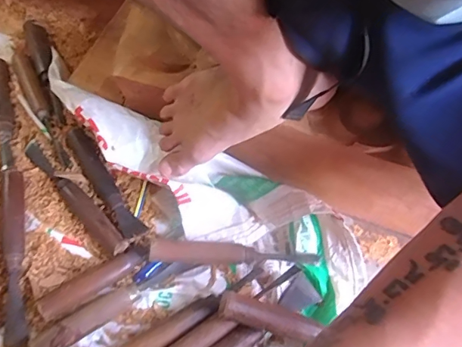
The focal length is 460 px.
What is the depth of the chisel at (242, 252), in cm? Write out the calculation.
Edge pixels: (148, 248), (315, 262)
Physical size ≈ 20.8 cm
Apparent size = √((315 − 148)² + (262 − 248)²) = 168 px
Distance = focal length × physical size / apparent size = 460 × 20.8 / 168 = 57.0 cm
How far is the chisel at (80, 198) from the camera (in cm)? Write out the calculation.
Edge pixels: (30, 141), (119, 252)
Physical size ≈ 18.9 cm
Apparent size = √((119 − 30)² + (252 − 141)²) = 142 px
Distance = focal length × physical size / apparent size = 460 × 18.9 / 142 = 61.2 cm
